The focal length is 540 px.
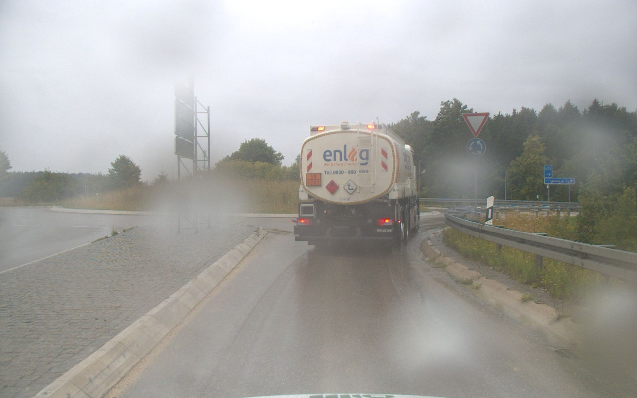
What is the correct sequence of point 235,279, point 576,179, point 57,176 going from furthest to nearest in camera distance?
point 57,176 → point 576,179 → point 235,279

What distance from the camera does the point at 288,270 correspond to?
12717 mm

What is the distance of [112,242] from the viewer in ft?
43.6

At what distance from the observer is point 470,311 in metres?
6.97

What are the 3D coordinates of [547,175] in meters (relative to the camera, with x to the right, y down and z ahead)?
(17.10, -1.47, 40.85)

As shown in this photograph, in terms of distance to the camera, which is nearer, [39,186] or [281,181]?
[281,181]

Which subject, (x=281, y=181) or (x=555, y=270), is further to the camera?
(x=281, y=181)

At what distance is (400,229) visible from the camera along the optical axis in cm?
1252

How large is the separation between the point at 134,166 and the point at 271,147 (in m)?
51.7

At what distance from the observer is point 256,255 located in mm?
12621

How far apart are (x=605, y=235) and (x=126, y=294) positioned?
34.3 feet

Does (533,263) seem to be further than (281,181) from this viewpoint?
No

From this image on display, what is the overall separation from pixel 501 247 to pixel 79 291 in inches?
306

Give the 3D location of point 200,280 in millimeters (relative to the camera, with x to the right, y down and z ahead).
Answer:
(-1911, 1249, 8340)

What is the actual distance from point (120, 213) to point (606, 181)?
72.8 ft

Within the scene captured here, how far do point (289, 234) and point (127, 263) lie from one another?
413 centimetres

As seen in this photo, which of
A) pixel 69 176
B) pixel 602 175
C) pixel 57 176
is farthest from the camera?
pixel 69 176

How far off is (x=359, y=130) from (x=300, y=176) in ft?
6.00

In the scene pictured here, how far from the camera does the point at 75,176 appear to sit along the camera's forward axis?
206 feet

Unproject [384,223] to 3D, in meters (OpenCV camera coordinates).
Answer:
(1.40, 0.60, 12.28)

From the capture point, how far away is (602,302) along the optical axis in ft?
21.6

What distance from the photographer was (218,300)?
25.2 feet

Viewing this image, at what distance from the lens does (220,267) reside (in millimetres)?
9724
